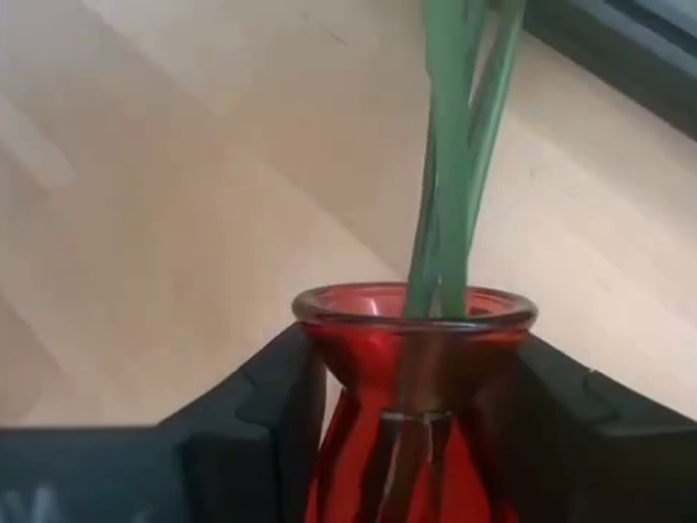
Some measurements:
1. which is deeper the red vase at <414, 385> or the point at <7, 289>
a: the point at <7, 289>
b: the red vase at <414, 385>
a
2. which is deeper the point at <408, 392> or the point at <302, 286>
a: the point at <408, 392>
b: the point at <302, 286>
b
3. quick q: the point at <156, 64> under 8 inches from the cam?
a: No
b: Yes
b
